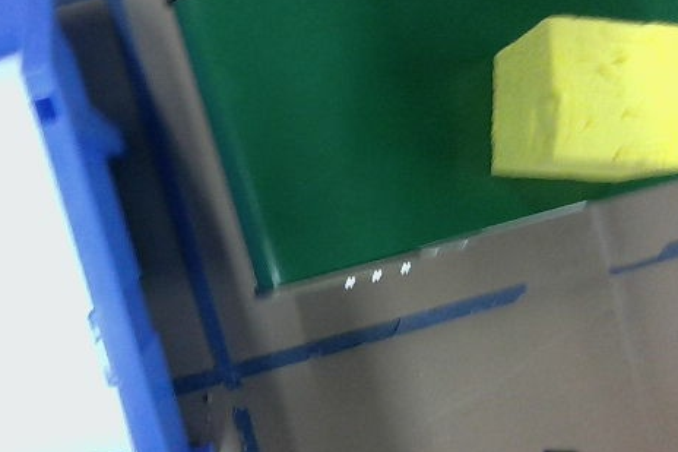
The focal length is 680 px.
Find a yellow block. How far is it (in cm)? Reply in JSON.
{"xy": [593, 97], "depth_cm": 27.4}
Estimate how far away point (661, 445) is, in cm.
40.2
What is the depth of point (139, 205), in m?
0.383
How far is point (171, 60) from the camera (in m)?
0.382
